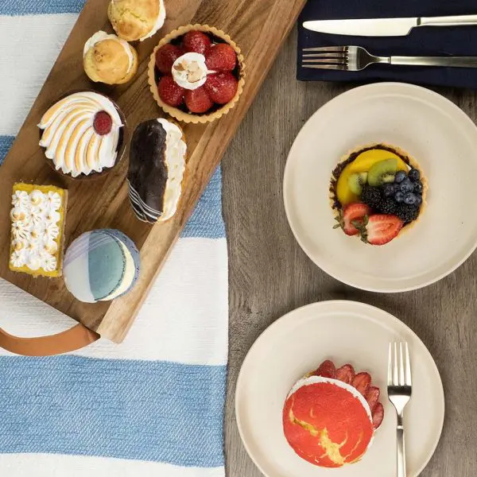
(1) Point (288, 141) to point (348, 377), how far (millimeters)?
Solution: approx. 251 millimeters
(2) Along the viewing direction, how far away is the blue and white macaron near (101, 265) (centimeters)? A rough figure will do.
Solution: approx. 87 centimeters
